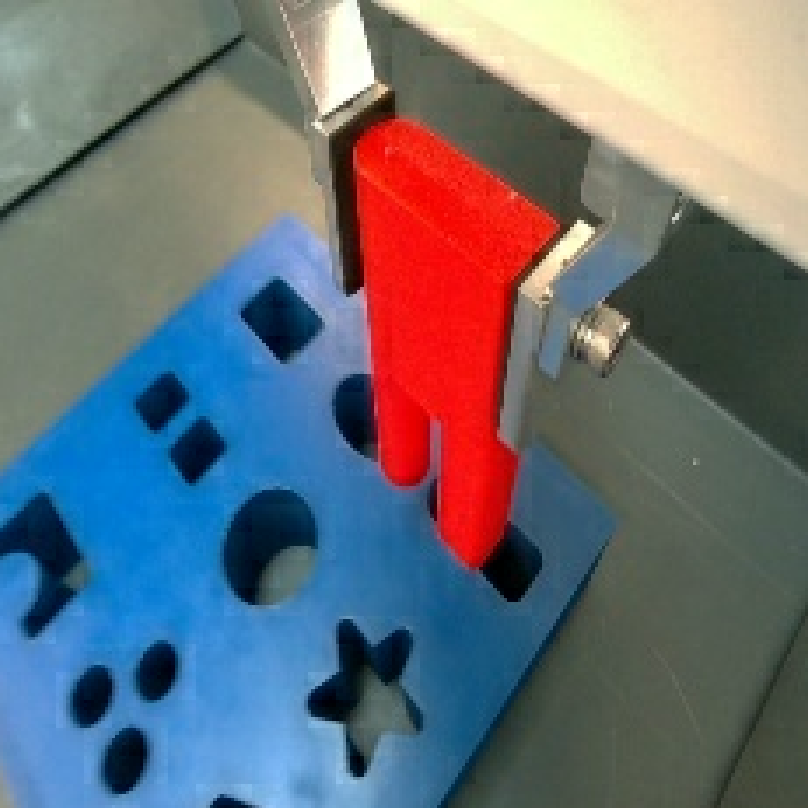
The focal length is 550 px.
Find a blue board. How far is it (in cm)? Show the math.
Location: (145, 694)
Endpoints: (47, 437), (443, 803)
Apparent span = sqrt((443 - 47)^2 + (803 - 437)^2) = 539 px
Physical span ≈ 23.0 cm
Distance = focal length * physical span / apparent span = 550 * 23.0 / 539 = 23.5 cm
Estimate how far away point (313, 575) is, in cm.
23.6
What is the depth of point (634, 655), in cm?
26.4
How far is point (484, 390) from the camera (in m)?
0.130
